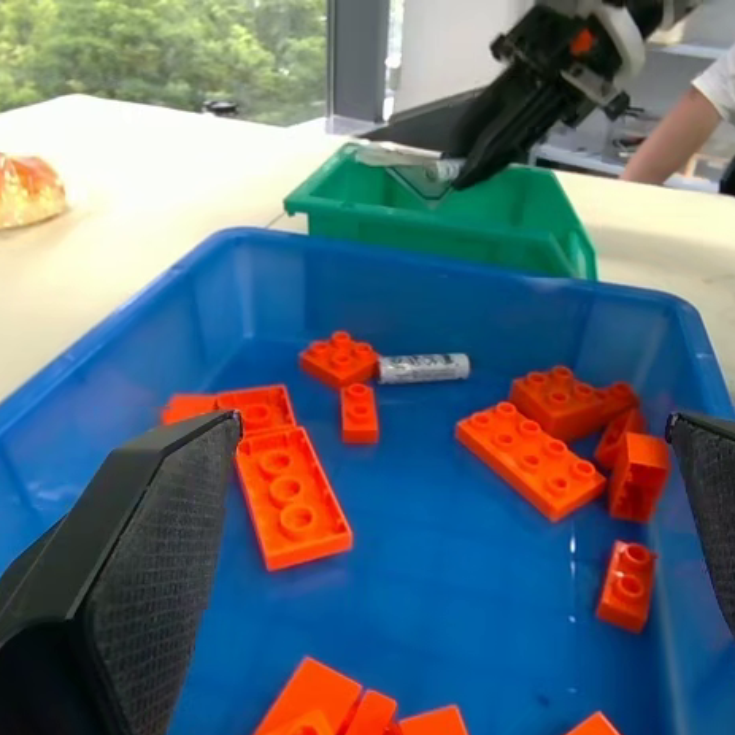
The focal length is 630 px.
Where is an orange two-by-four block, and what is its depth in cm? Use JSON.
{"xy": [297, 516], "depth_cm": 21.8}
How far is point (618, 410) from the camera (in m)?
0.28
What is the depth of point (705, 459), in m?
0.09
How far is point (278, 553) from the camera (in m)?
0.20
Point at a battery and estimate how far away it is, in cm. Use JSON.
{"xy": [410, 369], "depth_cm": 29.4}
